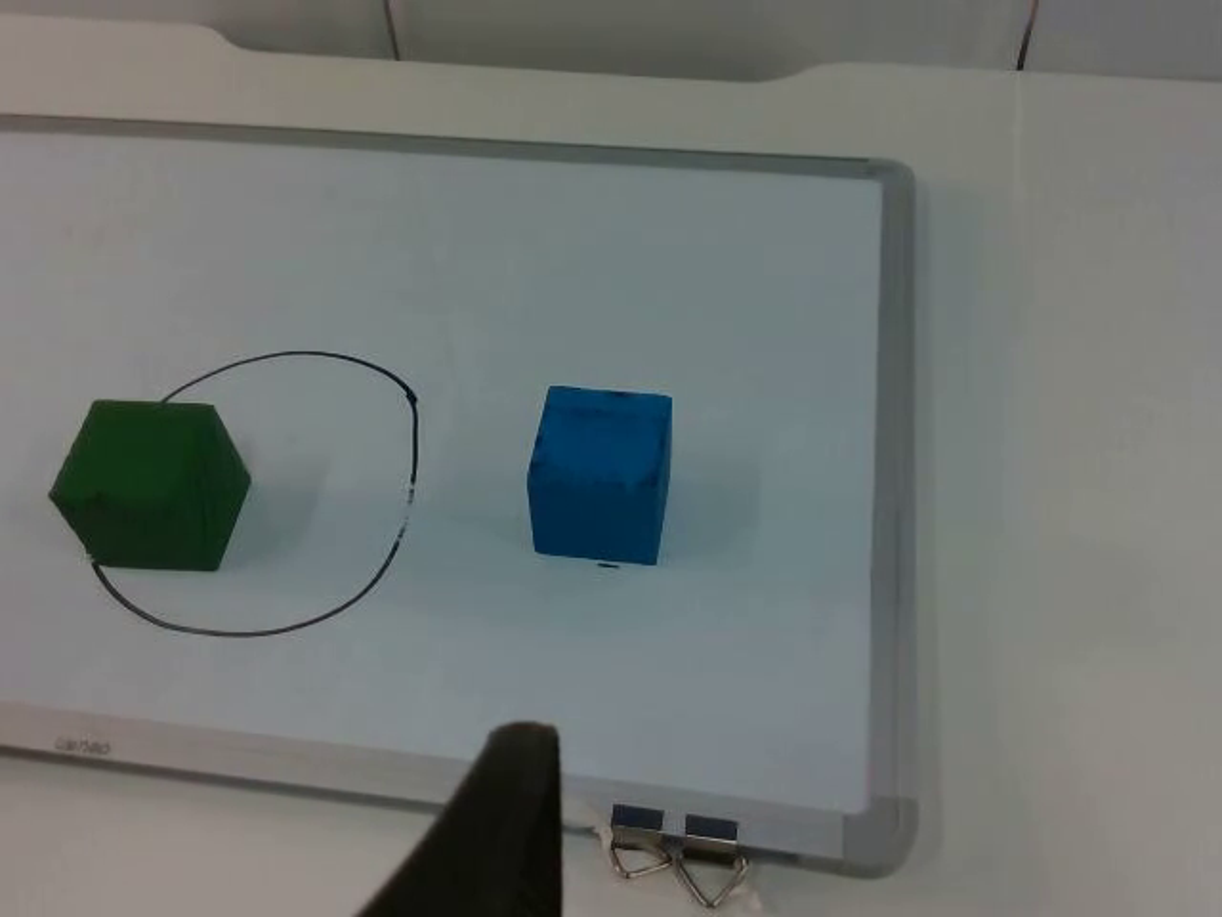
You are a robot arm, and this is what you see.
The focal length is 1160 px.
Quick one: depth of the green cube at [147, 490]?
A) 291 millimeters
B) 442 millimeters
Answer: B
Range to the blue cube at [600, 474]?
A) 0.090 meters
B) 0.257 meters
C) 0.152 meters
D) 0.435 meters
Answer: D
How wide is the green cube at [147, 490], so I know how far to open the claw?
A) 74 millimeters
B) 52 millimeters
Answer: A
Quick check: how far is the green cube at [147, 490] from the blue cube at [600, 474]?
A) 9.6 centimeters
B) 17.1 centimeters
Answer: B
